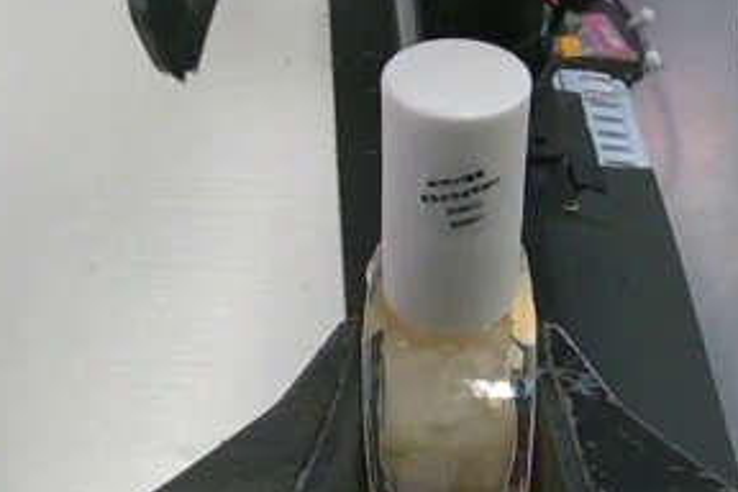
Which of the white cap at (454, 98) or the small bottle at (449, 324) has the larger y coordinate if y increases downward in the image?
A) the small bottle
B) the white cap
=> A)
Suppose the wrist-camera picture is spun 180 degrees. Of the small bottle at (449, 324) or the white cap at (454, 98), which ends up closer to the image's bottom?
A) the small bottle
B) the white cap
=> B)
